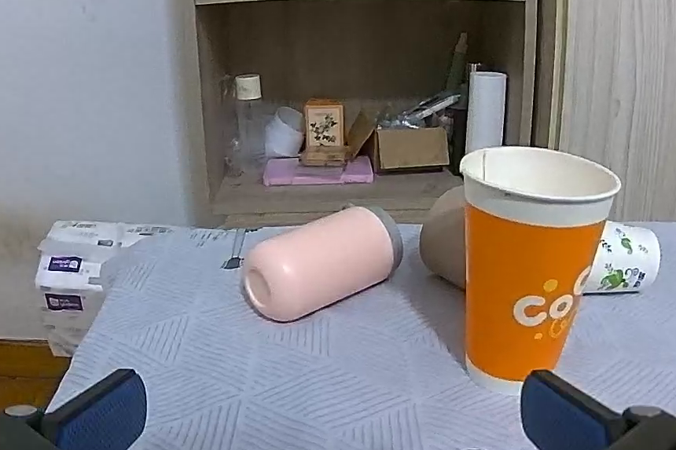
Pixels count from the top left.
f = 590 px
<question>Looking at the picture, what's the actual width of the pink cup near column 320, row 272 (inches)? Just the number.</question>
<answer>2.4</answer>
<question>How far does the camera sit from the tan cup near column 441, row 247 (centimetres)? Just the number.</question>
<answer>43.5</answer>
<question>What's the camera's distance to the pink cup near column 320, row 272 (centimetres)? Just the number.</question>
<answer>41.0</answer>
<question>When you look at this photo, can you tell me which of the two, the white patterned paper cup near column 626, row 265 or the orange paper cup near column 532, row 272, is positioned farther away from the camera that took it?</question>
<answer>white patterned paper cup</answer>
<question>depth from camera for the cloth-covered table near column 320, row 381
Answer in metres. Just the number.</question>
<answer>0.353</answer>
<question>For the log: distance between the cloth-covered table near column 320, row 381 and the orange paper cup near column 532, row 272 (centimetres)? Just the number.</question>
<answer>14.4</answer>
